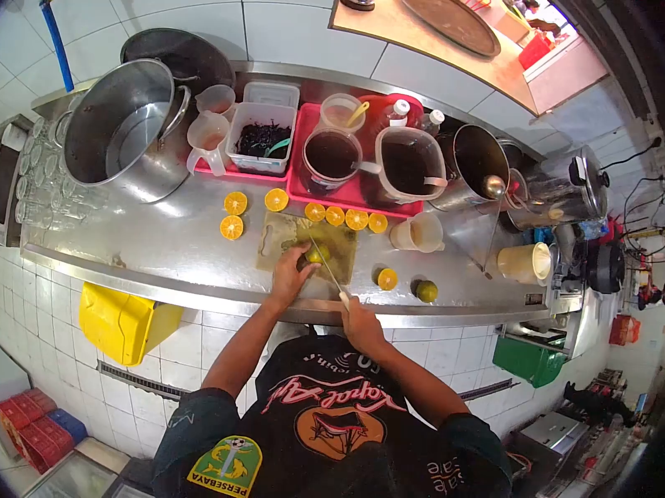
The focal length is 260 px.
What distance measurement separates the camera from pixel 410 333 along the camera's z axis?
1.543 m

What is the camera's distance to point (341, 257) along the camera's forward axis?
65.0 centimetres

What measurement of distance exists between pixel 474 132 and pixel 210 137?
0.691 metres

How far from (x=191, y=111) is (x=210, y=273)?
15.80 inches

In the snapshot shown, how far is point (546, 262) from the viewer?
595 millimetres

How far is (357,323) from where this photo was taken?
0.527 meters

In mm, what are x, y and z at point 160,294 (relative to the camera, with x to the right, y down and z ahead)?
(-463, 127, 571)

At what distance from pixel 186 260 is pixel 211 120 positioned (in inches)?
14.18

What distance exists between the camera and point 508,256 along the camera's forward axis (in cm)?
74.6

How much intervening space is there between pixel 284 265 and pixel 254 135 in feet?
1.107

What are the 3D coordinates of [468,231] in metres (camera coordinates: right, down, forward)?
(0.456, -0.056, 0.769)

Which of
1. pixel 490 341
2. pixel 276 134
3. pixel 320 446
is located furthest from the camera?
pixel 490 341

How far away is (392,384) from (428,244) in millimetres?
324

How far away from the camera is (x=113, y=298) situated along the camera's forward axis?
0.728 meters

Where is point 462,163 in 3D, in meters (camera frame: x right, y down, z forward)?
(0.338, -0.215, 0.570)

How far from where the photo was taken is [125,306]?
29.11 inches

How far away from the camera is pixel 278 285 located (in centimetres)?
55.1

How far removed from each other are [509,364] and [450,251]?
1.524 meters

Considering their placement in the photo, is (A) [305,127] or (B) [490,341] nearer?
(A) [305,127]

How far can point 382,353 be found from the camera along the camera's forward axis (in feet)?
1.566

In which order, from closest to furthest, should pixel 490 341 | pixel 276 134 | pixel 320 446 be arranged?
pixel 320 446 → pixel 276 134 → pixel 490 341

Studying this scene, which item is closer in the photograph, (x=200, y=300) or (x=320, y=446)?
(x=320, y=446)

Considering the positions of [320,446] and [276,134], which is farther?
[276,134]
